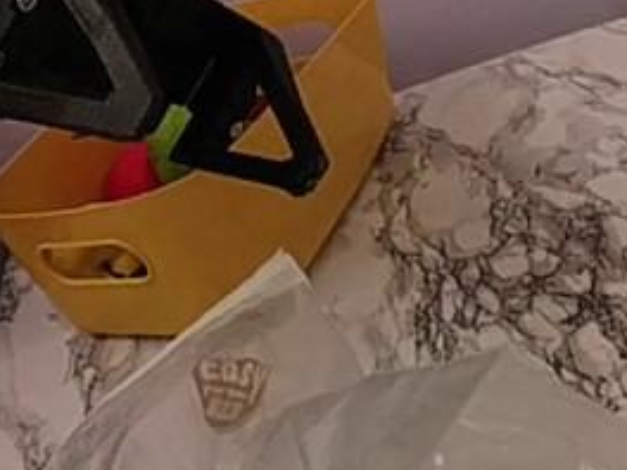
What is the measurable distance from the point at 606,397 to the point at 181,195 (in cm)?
23.5

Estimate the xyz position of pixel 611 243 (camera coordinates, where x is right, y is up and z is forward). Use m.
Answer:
(0.171, -0.003, 0.451)

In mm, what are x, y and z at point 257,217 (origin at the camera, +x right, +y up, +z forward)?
(-32, 10, 468)

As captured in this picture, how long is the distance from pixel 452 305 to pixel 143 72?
0.888 ft

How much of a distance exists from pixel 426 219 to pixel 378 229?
0.106 ft

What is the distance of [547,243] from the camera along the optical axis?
0.471 meters

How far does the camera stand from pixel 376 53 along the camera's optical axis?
1.991ft

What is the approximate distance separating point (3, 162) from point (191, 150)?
48.0 centimetres

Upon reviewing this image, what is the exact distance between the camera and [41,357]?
555 mm

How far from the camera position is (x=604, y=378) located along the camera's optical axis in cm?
37.1

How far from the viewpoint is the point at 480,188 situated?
21.40 inches

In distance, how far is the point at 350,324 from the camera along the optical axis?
471 mm

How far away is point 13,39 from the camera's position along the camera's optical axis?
0.819ft

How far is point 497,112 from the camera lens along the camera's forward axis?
0.628 metres

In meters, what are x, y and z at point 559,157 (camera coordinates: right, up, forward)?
(0.167, 0.055, 0.544)

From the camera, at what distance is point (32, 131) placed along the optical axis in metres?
0.738
